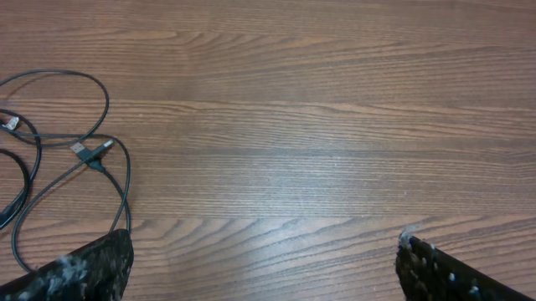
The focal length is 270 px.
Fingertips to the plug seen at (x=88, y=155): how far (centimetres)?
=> 32.7
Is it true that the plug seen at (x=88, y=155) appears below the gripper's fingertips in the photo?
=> no
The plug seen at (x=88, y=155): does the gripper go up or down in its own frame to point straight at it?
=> down
